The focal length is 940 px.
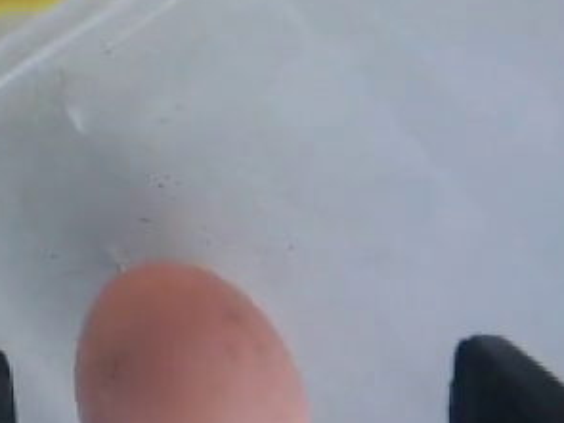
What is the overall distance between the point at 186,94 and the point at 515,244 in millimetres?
82

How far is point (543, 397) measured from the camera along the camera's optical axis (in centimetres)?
10.1

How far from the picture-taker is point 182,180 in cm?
21.1

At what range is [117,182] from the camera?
21.0 cm

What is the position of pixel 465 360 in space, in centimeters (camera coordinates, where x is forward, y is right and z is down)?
(11.3, 2.1, 1.7)

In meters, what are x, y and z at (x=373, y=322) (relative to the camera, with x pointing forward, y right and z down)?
(0.220, 0.021, 0.025)

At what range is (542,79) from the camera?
0.21 metres

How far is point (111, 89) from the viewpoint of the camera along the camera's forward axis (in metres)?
0.21

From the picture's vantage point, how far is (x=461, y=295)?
220mm

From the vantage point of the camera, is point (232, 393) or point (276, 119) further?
point (276, 119)

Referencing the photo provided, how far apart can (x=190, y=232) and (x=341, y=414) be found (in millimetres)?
55

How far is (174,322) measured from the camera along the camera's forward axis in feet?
0.57

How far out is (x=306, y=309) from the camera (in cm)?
21.8

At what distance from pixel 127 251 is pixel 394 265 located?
61 mm

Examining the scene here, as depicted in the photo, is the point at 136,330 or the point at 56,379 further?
the point at 56,379

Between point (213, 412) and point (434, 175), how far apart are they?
7.9 cm

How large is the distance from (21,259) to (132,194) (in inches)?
1.16

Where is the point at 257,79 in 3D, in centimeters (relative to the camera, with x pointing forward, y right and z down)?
(20.7, -0.5, -2.9)

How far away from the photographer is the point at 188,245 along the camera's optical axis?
21.4 centimetres

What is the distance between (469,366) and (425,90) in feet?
0.36
